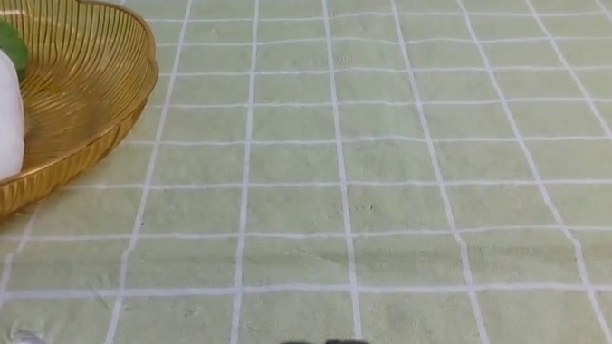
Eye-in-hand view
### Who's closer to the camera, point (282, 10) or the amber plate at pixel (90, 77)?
amber plate at pixel (90, 77)

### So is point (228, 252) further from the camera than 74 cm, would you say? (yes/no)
no

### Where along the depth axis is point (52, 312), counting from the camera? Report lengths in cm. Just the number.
33.2

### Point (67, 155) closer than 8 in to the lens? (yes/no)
no

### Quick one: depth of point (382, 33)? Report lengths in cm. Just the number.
55.0

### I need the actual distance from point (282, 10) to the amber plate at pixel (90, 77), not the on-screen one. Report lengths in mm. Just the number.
163

